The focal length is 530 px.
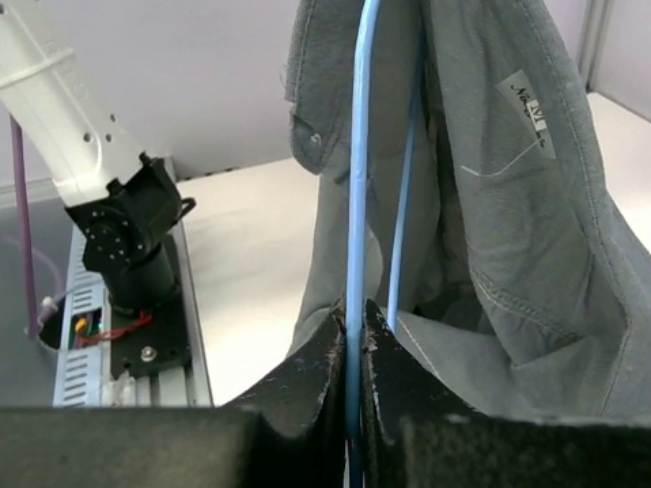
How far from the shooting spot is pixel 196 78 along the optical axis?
74.8 centimetres

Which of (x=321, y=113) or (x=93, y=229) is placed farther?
(x=93, y=229)

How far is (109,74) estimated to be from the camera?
2.347ft

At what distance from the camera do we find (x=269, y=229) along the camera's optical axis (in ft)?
2.137

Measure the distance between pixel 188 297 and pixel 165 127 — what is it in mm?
319

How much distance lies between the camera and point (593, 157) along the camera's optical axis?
164 mm

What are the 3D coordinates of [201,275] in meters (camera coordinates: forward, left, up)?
(0.595, 0.134, -0.034)

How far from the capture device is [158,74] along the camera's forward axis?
0.731 metres

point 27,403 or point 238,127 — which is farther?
point 238,127

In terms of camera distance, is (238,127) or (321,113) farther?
(238,127)

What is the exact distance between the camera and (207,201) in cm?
71.1

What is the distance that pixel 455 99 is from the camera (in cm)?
19.2

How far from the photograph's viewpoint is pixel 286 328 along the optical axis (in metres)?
0.522

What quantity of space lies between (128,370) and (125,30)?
0.441 meters

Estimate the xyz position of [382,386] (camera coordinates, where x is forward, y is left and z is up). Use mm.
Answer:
(87, -9, -23)

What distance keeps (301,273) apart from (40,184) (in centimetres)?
41.9

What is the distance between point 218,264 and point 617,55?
73.2 cm

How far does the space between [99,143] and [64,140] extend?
25mm

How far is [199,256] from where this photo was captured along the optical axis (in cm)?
62.2

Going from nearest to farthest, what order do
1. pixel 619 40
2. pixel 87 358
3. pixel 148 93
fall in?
1. pixel 87 358
2. pixel 148 93
3. pixel 619 40

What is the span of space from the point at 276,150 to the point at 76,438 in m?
0.828

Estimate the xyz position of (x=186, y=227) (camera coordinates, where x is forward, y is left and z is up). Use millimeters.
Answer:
(668, 169, 20)

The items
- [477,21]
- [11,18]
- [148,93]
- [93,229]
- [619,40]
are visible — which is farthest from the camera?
[619,40]
